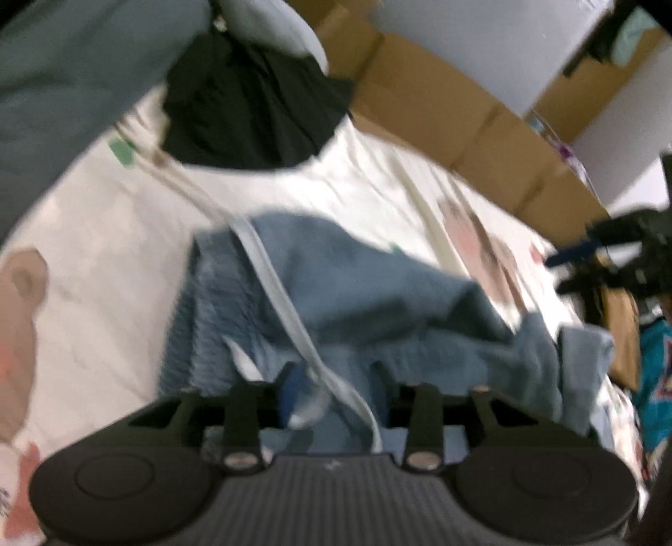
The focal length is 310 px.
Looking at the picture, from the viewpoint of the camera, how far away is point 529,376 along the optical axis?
9.45 inches

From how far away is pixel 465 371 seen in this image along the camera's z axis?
0.779 feet

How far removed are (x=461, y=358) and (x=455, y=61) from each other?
0.565 m

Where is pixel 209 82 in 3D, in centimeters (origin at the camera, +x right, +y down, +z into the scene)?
(-14.5, -24.7, 28.6)

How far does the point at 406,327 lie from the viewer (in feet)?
0.801

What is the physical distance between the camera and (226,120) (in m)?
0.295

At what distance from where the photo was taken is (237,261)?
0.645 feet

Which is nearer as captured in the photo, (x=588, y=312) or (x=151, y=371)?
(x=151, y=371)

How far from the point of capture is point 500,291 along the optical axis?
41.6 centimetres

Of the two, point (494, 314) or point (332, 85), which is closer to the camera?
point (494, 314)

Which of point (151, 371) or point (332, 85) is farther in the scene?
point (332, 85)

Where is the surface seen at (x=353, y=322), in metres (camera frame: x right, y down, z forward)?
(0.013, 0.020, 0.220)

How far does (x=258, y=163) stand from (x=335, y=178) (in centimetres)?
10.2

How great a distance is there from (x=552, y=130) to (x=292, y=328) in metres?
0.904

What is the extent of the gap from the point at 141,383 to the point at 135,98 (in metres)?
0.309

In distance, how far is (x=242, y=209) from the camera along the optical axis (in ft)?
0.926

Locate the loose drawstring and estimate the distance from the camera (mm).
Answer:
(293, 318), 195 mm

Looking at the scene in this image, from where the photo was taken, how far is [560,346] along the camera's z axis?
0.387 meters
